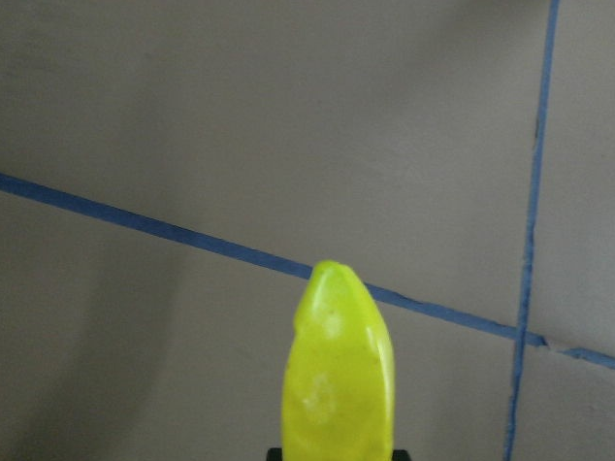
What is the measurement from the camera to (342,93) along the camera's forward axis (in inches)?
13.58

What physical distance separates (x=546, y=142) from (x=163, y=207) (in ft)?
1.084

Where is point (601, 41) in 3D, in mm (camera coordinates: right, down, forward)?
(292, -188, 446)

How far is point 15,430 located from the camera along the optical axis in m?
0.247

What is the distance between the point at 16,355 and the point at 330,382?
0.211 meters

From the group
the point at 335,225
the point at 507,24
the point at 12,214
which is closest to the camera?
the point at 12,214

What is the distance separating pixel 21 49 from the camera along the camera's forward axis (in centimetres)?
27.9

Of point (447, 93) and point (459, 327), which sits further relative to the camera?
point (447, 93)

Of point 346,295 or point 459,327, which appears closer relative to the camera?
point 346,295

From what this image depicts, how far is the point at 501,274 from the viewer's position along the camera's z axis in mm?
363

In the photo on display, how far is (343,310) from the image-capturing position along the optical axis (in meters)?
0.134

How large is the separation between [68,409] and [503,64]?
1.388 feet

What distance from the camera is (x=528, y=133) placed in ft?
1.297

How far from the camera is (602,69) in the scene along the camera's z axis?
44.0cm

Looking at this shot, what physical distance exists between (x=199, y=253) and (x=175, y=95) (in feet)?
0.356

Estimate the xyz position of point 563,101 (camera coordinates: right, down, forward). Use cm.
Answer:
(23.5, -11.9, 41.5)

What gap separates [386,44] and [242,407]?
293 mm

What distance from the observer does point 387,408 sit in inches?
5.13

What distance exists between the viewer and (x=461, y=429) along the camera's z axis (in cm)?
32.9

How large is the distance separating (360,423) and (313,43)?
29.3 centimetres

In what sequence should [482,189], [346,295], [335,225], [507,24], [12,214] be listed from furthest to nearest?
[507,24], [482,189], [335,225], [12,214], [346,295]

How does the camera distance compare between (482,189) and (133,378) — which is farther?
(482,189)

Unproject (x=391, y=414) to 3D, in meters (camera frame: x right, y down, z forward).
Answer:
(0.024, 0.054, 0.131)
